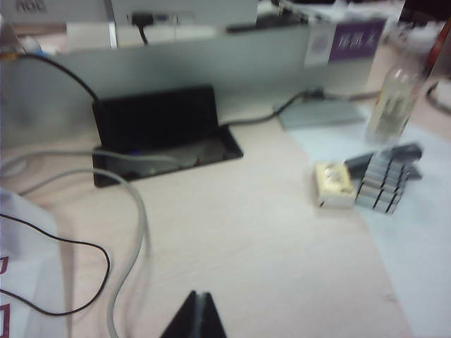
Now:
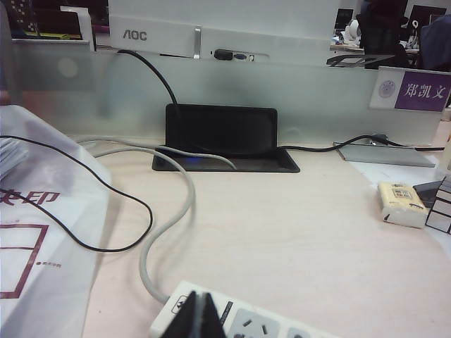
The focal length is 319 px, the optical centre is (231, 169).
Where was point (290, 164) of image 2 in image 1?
[234, 146]
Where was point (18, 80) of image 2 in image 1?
out of view
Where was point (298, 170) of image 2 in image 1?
[242, 154]
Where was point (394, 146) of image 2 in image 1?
[330, 101]
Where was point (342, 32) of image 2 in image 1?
out of view
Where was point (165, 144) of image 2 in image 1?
[101, 146]
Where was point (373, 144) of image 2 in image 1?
[310, 103]
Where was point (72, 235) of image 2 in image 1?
[35, 307]
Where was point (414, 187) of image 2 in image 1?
[346, 163]
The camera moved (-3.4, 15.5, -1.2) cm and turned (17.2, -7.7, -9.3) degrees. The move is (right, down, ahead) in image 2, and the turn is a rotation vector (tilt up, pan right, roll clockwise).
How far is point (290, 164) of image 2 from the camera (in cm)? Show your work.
In image 1: (234, 146)
Lens distortion: small
Without the rotation = (234, 146) rotated by (-17.2, 7.7, 9.3) degrees = (274, 248)
Shift in y = 248 - 164 = 84 px
Pixels from centre = 248 - 169 = 79 px
Depth = (focal length * move down - pixels from centre * move ahead) / shift = (319 * 15.5 - 79 * (-1.2)) / 84 = (4944.5 - (-94.8)) / 84 = 5039.3 / 84 = 60.0 cm
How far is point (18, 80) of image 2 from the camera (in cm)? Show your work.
In image 1: out of view, so can't triangulate
Depth ~ 58.0 cm
